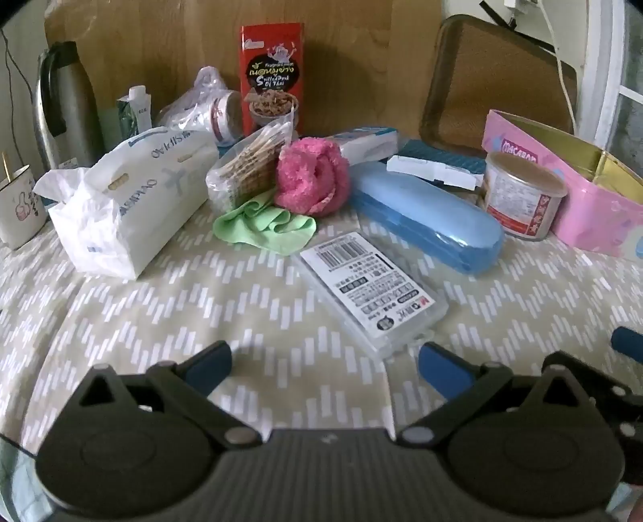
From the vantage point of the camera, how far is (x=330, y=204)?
22.0 centimetres

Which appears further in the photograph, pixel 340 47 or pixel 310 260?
pixel 340 47

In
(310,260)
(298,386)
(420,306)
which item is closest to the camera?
(298,386)

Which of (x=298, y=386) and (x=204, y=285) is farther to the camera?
(x=204, y=285)

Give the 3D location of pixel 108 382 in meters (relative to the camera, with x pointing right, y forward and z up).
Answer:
(-0.067, 0.067, -0.033)

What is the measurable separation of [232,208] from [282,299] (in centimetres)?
8.3

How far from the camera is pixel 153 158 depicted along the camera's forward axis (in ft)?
0.648

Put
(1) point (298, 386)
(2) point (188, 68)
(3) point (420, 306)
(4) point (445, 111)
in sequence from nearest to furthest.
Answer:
(1) point (298, 386)
(3) point (420, 306)
(2) point (188, 68)
(4) point (445, 111)

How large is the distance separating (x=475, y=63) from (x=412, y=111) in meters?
0.160

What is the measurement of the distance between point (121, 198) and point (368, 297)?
176mm

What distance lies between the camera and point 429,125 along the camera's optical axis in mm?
480

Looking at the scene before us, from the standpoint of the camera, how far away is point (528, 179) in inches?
7.93

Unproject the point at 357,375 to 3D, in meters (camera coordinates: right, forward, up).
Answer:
(0.014, 0.140, -0.050)

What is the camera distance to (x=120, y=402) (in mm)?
61

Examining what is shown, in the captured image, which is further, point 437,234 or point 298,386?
point 437,234

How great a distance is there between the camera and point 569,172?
0.206 metres

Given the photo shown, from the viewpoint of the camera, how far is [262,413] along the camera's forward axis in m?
0.124

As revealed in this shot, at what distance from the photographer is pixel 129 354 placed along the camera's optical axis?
0.456ft

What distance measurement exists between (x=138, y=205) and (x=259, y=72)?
0.271 metres

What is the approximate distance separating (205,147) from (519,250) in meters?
0.291

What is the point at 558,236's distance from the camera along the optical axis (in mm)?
232

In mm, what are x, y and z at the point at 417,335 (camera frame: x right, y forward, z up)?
(48, 155, -34)

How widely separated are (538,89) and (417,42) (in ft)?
0.866
